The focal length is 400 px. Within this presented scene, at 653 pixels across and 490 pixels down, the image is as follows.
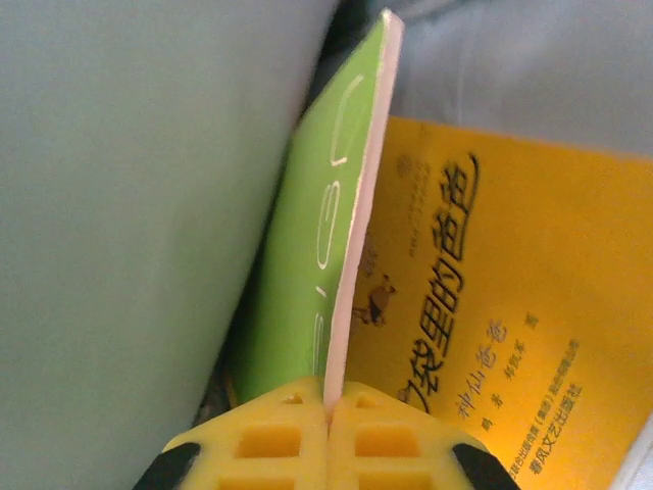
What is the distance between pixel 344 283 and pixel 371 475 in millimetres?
38

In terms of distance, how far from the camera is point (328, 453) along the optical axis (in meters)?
0.06

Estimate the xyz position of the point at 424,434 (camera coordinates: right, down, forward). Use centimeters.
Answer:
(1.7, 3.2, 6.8)

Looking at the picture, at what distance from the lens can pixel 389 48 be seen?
8.4 cm

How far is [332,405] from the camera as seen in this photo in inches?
3.09

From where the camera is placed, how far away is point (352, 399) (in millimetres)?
81

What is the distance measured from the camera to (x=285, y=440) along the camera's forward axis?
7.1 centimetres

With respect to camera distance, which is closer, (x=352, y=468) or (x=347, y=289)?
(x=352, y=468)

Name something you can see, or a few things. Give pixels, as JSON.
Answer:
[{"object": "orange-yellow book", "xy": [490, 306]}, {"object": "yellow-green book", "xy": [316, 235]}]

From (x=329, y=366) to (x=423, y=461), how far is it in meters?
0.03

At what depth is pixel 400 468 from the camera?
0.192 feet

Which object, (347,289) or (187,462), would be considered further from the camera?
(347,289)

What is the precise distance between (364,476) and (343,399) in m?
0.02

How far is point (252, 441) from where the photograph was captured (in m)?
0.07

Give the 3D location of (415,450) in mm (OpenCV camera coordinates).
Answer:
(15, 35, 68)

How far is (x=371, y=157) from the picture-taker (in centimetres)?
8.5
